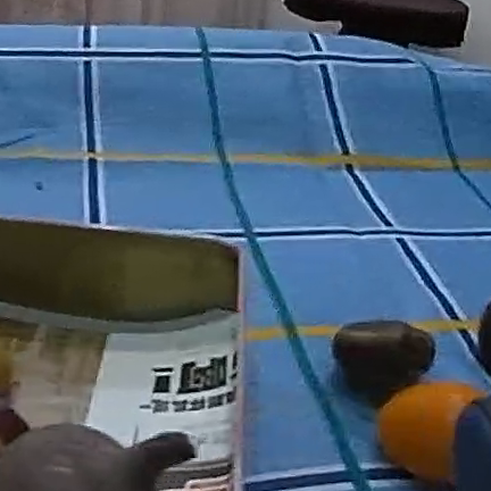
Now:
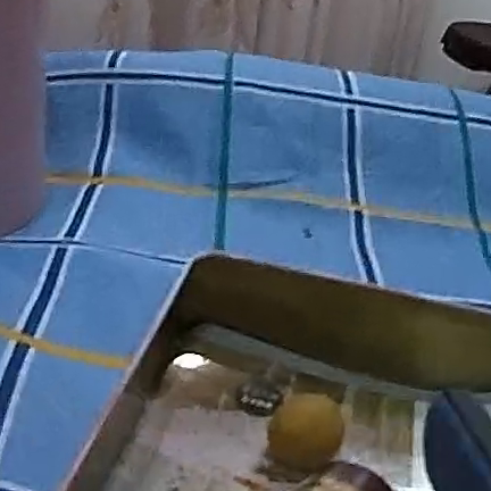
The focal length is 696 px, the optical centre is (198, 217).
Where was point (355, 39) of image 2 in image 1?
[194, 5]
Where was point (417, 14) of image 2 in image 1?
out of view
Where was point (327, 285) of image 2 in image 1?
out of view
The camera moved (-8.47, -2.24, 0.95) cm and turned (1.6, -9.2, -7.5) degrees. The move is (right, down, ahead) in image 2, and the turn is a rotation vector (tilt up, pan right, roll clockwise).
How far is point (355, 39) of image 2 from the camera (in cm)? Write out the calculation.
Same point in image 1: (194, 5)
Lens distortion: too large to triangulate
Estimated depth ≈ 210.4 cm
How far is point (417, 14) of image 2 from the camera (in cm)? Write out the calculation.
Same point in image 1: out of view, so can't triangulate
Estimated depth ≈ 235.6 cm
